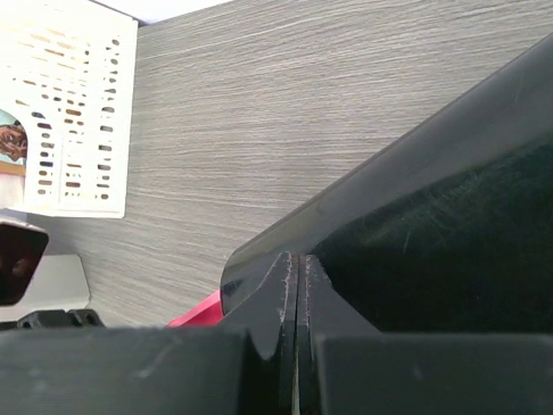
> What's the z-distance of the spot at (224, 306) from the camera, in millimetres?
187 millimetres.
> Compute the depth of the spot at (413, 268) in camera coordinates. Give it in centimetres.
13.2 centimetres.
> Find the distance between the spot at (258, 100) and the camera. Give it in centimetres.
42.7 centimetres.
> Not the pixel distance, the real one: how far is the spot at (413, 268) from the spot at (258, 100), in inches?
12.7 inches.
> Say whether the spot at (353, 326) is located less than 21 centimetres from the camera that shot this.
Yes.
